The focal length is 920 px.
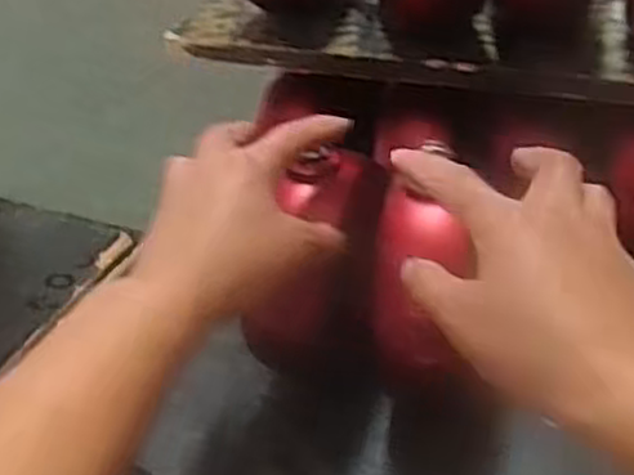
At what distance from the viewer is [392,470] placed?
0.520 metres

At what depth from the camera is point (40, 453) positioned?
0.295 meters

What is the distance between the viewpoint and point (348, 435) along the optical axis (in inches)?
21.35

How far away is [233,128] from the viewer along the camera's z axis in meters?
0.509

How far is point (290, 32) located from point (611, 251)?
0.322 meters

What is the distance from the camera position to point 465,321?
0.352 meters

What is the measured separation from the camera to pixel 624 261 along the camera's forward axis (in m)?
0.361

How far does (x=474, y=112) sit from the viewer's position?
56.5 cm

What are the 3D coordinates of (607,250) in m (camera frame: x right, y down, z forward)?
(0.116, 0.005, 0.361)

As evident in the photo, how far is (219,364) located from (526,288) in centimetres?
31.5

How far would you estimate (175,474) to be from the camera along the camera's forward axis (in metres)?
0.529

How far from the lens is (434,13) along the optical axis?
55.1 centimetres

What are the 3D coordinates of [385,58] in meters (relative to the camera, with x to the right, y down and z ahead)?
(0.044, -0.114, 0.580)

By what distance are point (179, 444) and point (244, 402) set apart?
4.9 centimetres

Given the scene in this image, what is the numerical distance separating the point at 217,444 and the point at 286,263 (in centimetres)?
17.4

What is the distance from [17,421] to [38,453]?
0.69 inches

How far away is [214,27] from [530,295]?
0.364 metres

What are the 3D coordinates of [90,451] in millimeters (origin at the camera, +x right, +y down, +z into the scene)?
(-74, 70, 305)
